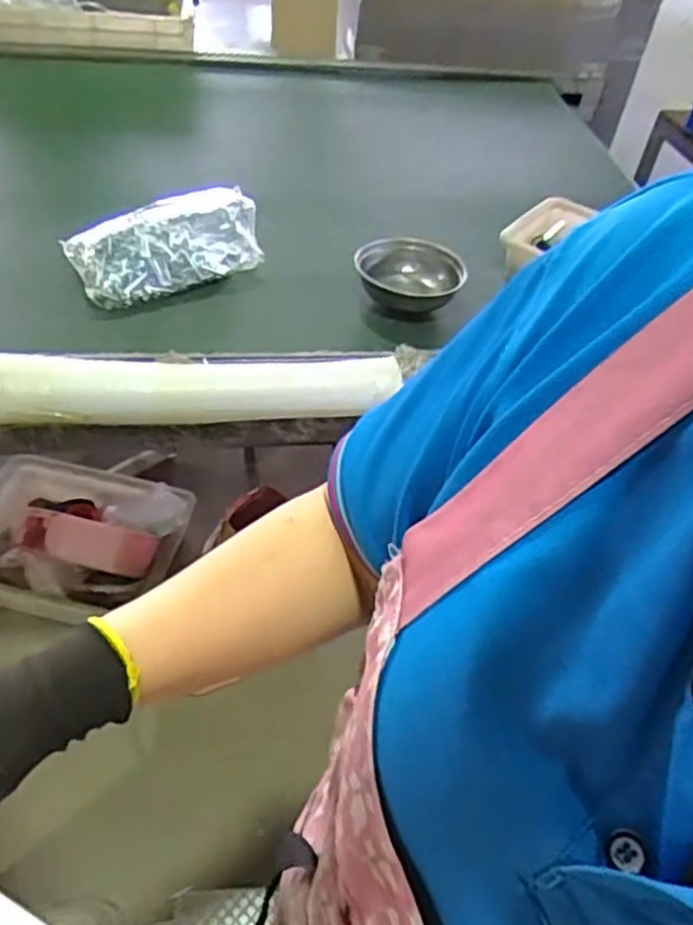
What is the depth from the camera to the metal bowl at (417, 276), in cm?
102.6
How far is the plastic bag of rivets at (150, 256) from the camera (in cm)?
100.0
